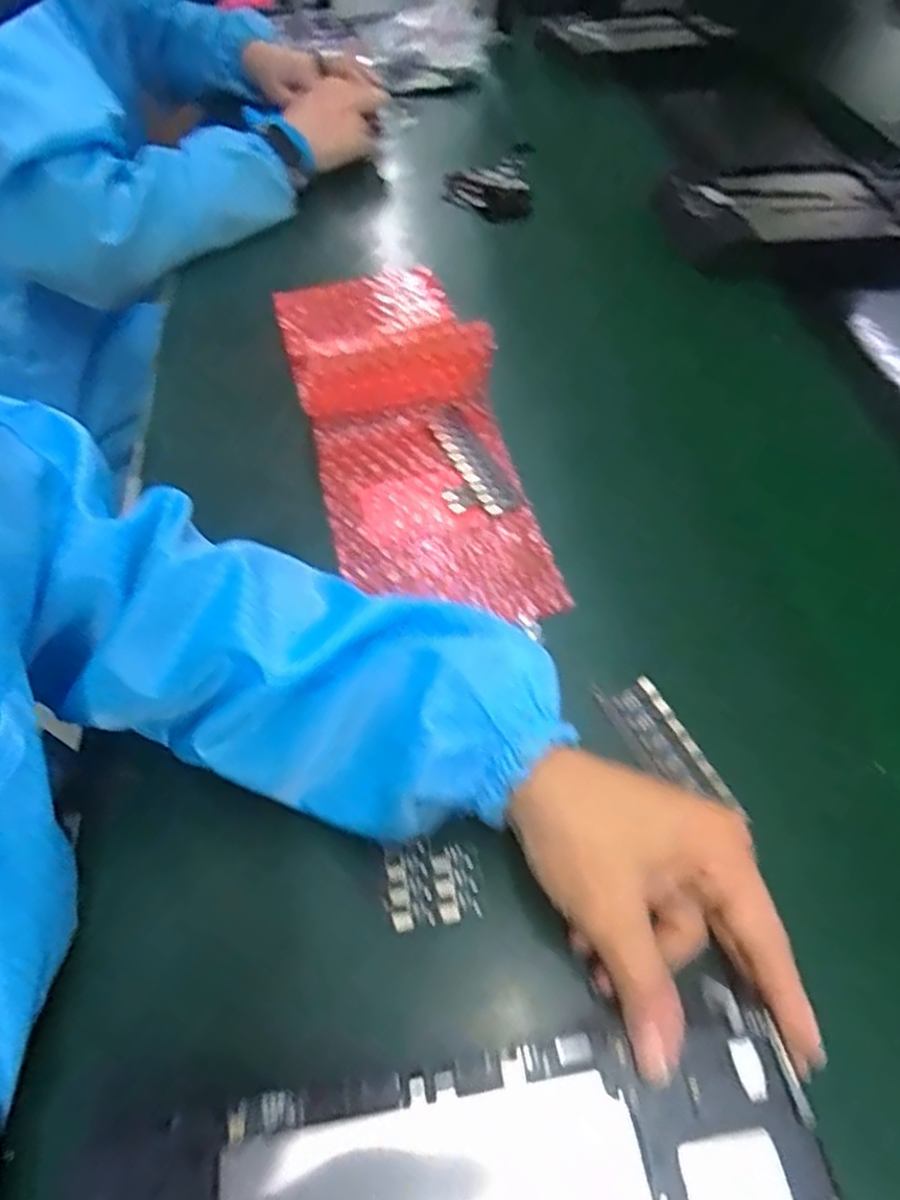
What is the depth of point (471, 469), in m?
0.470
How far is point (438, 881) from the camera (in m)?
0.316
